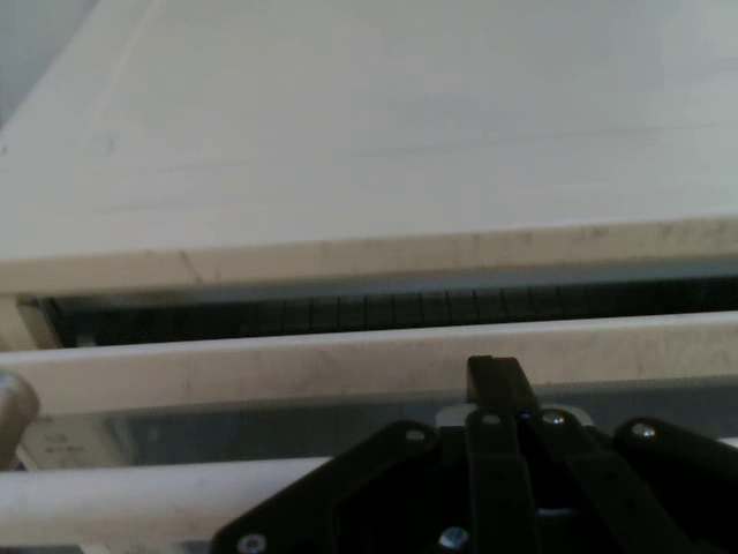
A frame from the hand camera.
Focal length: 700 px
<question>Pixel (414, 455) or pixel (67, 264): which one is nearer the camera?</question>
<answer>Pixel (414, 455).</answer>
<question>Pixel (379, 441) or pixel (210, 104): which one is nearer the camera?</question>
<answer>Pixel (379, 441).</answer>
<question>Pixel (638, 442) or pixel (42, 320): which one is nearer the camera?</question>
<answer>Pixel (638, 442).</answer>
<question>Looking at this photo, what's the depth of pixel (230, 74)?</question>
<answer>31.4 centimeters.</answer>
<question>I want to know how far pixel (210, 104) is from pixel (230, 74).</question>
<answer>2.8 centimeters.</answer>
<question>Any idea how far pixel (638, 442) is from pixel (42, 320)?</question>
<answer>19.5 centimeters.</answer>
